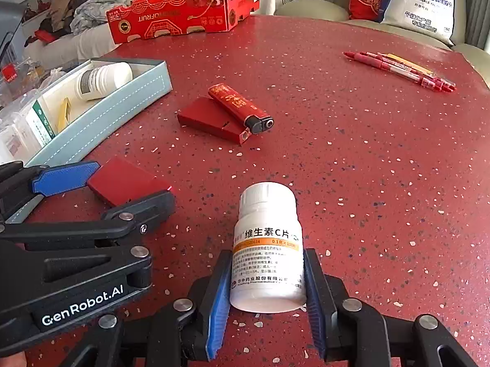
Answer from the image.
Does the small white bottle seen at <266, 266> stretch wider than 60 mm?
No
How far into the scene is the small white bottle seen at <266, 266>, counting from the camera? Answer in mm. Reply in plain English.
Depth: 94 mm.
Next, the distance between the small white bottle seen at <266, 266> and the red cardboard carton seen at <214, 7>. Answer in mm. Reply in plain English.
Approximately 457 mm.
At what distance from the camera does the red cardboard carton seen at <214, 7> appear? Answer in mm. Reply in plain English.
The red cardboard carton seen at <214, 7> sits about 360 mm away.
